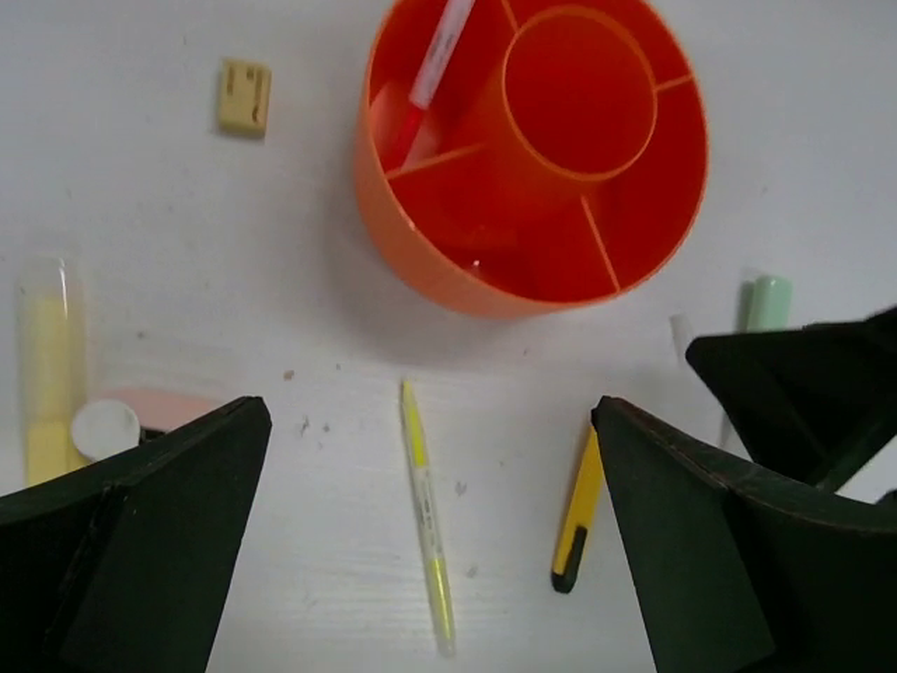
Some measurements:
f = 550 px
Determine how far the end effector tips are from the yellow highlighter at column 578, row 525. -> Approximately 19.4 cm.
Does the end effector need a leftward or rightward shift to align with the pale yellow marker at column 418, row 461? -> It's left for the pale yellow marker at column 418, row 461.
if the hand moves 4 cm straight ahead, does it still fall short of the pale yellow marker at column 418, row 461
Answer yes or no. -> Yes
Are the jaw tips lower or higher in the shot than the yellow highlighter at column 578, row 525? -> In the shot, the jaw tips appear higher than the yellow highlighter at column 578, row 525.
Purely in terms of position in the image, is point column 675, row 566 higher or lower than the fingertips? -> In the image, point column 675, row 566 appears lower than the fingertips.
